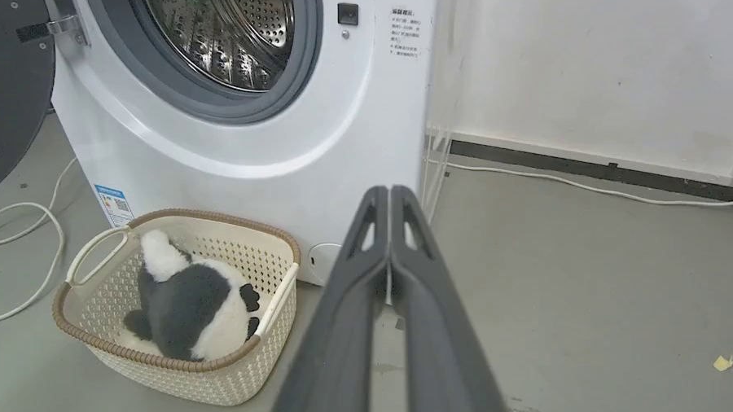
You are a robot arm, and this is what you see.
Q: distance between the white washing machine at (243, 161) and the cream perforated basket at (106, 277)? around 27.2 centimetres
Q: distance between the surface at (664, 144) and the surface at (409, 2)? around 82.5 centimetres
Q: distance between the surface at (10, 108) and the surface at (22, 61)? around 6.3 centimetres
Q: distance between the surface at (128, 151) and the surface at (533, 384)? around 72.7 centimetres
